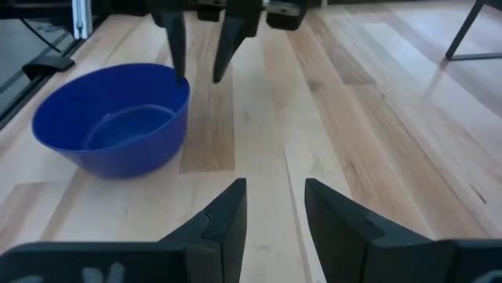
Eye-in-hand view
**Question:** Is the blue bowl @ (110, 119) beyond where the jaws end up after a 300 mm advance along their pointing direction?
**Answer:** No.

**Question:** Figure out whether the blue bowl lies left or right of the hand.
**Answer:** My answer: left.

